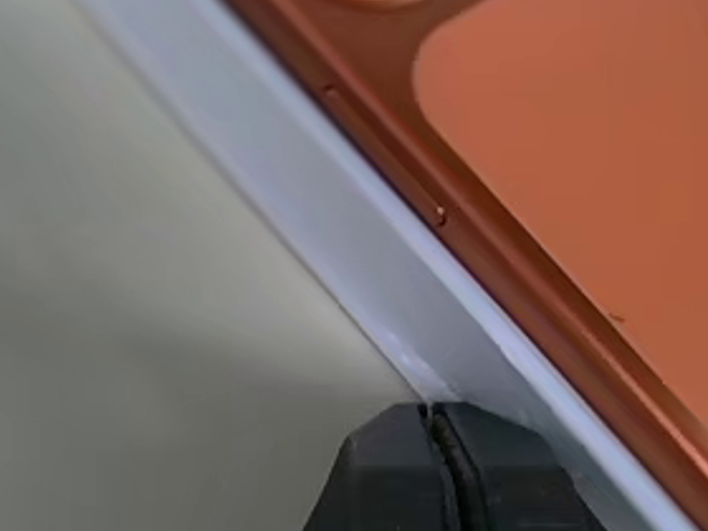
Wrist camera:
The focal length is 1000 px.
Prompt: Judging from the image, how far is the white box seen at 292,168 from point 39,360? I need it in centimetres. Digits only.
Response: 3.1

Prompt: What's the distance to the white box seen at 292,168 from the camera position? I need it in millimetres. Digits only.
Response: 96

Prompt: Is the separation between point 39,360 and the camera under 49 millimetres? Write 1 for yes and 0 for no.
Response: 0

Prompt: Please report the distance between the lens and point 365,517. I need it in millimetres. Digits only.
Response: 70

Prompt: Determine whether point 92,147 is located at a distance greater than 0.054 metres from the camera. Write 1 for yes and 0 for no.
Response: 1

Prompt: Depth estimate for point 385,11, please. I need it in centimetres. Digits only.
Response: 9.2

